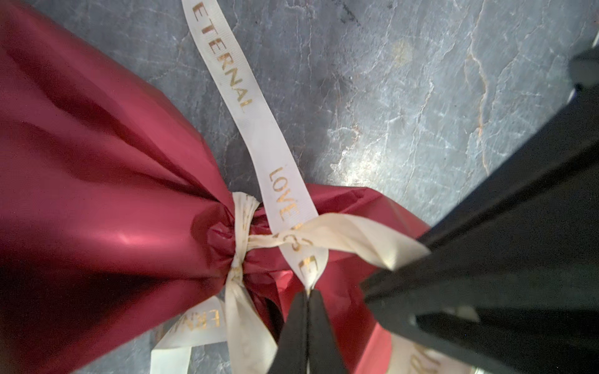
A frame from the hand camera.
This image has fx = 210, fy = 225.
> Looking at this photo, would you say the knot at x=241, y=232 is nearer to the camera than the cream ribbon at x=233, y=74?
Yes.
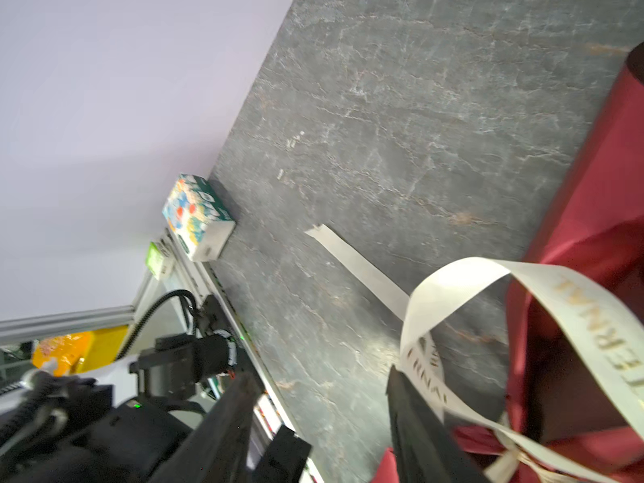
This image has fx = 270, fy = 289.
> Looking at this photo, would you say the spot at x=102, y=233 is nearer to the camera than the spot at x=496, y=209?
No.
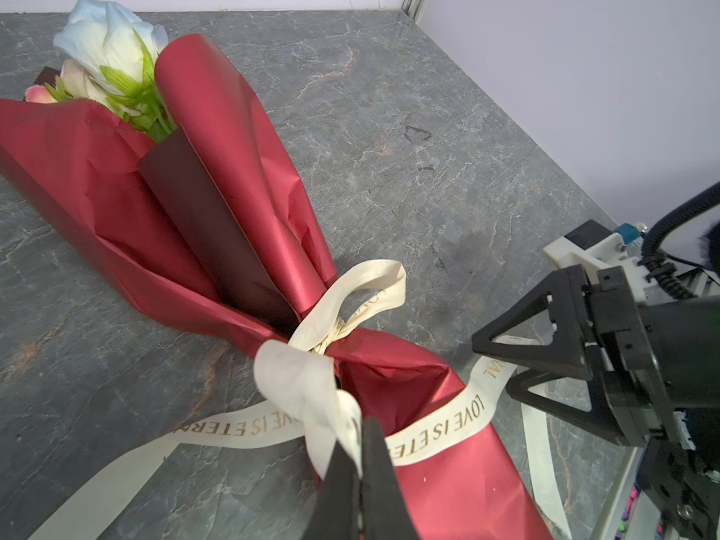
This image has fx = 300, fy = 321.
> Looking at this photo, would you say the spot at x=372, y=422 is nearer to the camera than the spot at x=478, y=351?
Yes.
